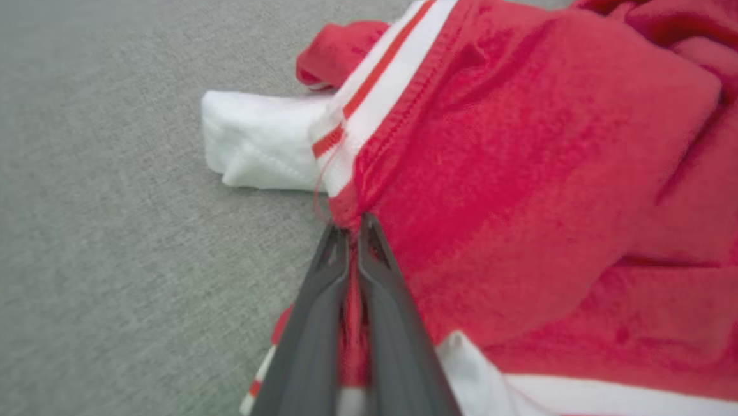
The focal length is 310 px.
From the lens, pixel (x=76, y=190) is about 10.7 cm away.
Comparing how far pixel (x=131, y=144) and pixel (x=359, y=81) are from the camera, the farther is pixel (x=131, y=144).
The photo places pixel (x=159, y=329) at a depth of 8.8 cm.
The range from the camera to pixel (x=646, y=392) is 8.2 cm.
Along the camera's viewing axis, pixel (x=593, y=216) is 8.2 cm out.
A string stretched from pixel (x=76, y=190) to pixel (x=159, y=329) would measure 6.5 cm.
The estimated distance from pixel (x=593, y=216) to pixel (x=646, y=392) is 5.0 cm.
